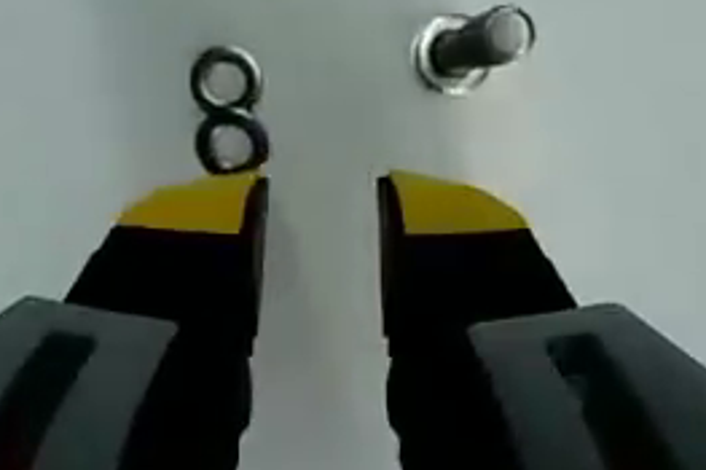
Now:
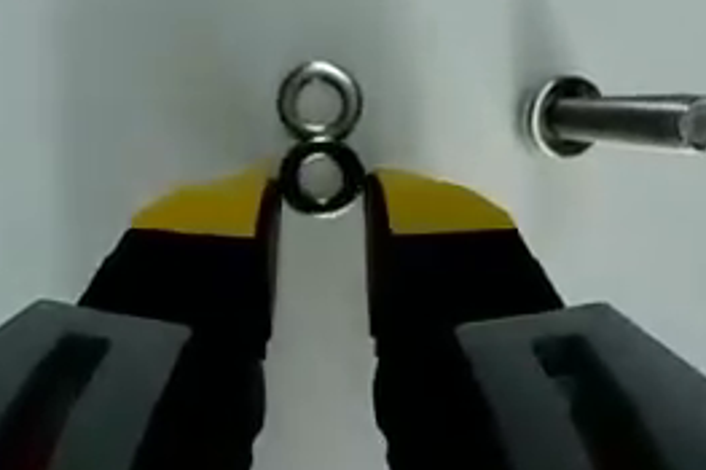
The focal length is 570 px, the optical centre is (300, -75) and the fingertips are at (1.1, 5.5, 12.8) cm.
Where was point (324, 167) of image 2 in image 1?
[232, 136]
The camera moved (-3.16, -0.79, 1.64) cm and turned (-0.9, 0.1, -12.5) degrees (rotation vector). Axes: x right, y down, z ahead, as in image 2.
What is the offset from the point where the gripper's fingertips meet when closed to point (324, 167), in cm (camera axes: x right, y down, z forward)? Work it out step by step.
In image 1: (232, 136)
Lens distortion: large, but it has little effect on this depth
Without the rotation = (232, 136) rotated by (0.9, -0.1, 12.5) degrees = (189, 106)
Parallax in x = 189 - 324 = -135 px
Pixels from centre = 189 - 300 = -111 px
Depth = (focal length * move right - pixels from centre * move ahead) / parallax = (570 * (-3.16) - (-111) * 1.64) / (-135) = (-1801.2 - (-182.04)) / (-135) = -1619.16 / (-135) = 12.0 cm
Right of the camera ~ 0.5 cm
Down from the camera ~ 5.5 cm
Offset = (right, down, depth) - fingertips = (0.5, 5.5, 12.0) - (1.1, 5.5, 12.8) = (-0.6, 0.0, -0.8) cm
Between the fingers? yes
